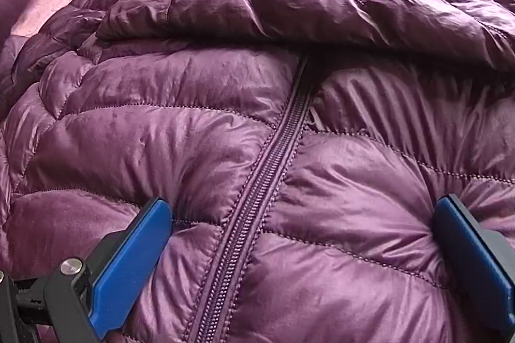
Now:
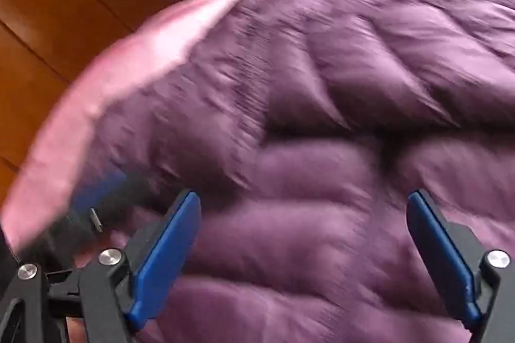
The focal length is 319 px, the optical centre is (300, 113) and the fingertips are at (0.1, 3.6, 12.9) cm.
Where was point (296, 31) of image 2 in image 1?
out of view
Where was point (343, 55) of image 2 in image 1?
out of view
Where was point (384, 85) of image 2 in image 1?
out of view
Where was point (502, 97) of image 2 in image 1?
[448, 26]
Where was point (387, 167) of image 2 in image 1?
[306, 85]
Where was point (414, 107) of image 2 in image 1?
[349, 19]
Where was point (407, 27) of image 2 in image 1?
out of view
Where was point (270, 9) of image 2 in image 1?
out of view
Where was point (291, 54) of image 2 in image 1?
out of view
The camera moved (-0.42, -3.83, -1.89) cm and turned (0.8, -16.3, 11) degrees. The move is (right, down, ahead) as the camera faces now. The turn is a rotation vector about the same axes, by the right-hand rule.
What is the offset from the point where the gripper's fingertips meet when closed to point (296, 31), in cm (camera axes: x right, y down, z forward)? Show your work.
Match in image 1: out of view, so can't triangulate
Depth ≈ 20.2 cm
Right of the camera = (x - centre x) · depth / focal length = (296 - 300) · 20.2 / 319 = -0.3 cm
Down from the camera = (y - centre y) · depth / focal length = (31 - 113) · 20.2 / 319 = -5.2 cm
Offset = (right, down, depth) - fingertips = (-0.3, -5.2, 20.2) - (0.1, 3.6, 12.9) = (-0.4, -8.8, 7.3) cm
Is that point where the fingertips would close? no
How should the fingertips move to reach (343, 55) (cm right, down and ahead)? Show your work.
Match in image 1: out of view, so can't triangulate
Depth ≈ 16.2 cm
Right of the camera = (x - centre x) · depth / focal length = (343 - 300) · 16.2 / 319 = 2.2 cm
Down from the camera = (y - centre y) · depth / focal length = (55 - 113) · 16.2 / 319 = -2.9 cm
Offset = (right, down, depth) - fingertips = (2.2, -2.9, 16.2) - (0.1, 3.6, 12.9) = (2.1, -6.5, 3.3) cm
Is that point where the fingertips would close? no
